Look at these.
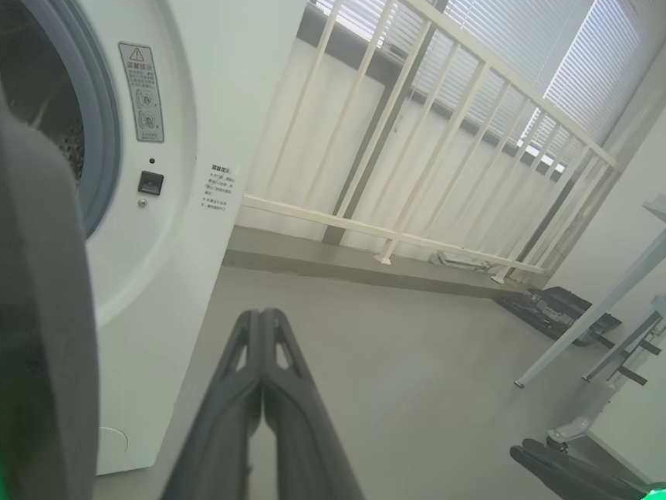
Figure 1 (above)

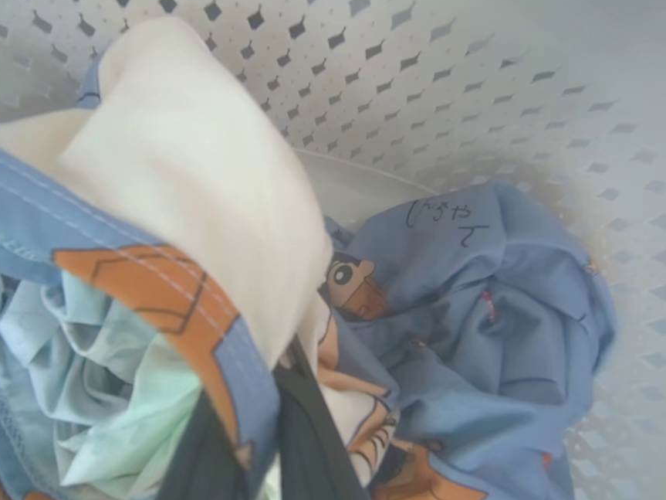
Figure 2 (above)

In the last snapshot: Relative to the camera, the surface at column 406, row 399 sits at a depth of 0.13 meters.
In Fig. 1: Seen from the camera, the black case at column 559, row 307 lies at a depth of 2.06 meters.
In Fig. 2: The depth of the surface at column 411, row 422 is 0.13 meters.
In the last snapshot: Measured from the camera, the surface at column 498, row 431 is 0.12 meters away.
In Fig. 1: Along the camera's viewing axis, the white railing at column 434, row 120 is 1.48 meters out.
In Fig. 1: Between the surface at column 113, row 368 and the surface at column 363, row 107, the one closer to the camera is the surface at column 113, row 368.
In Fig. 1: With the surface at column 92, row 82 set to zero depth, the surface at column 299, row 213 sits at 1.14 meters.
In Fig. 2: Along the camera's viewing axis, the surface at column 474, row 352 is 0.14 meters out.
